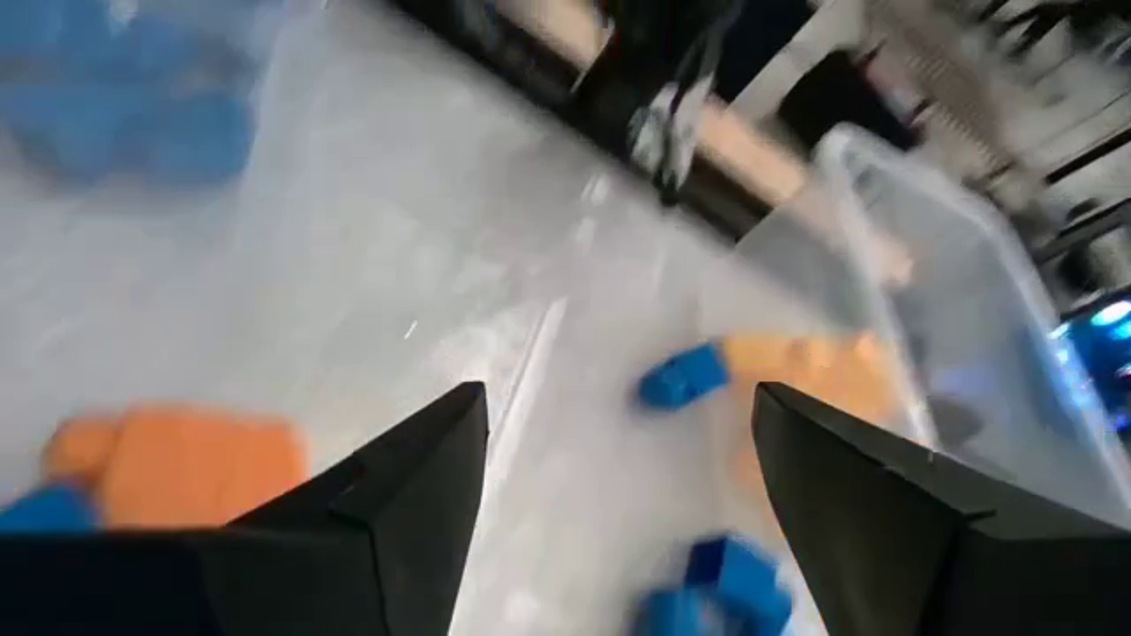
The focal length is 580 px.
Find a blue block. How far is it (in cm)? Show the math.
Position in the image: (690, 377)
Edges: (641, 400), (721, 358)
Apparent size = √((721 - 641)² + (400 - 358)²) = 90 px
Physical size ≈ 6.1 cm
Distance = focal length · physical size / apparent size = 580 · 6.1 / 90 = 39.3 cm
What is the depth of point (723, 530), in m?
0.362
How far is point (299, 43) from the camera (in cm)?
38.5
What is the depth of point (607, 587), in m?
0.309
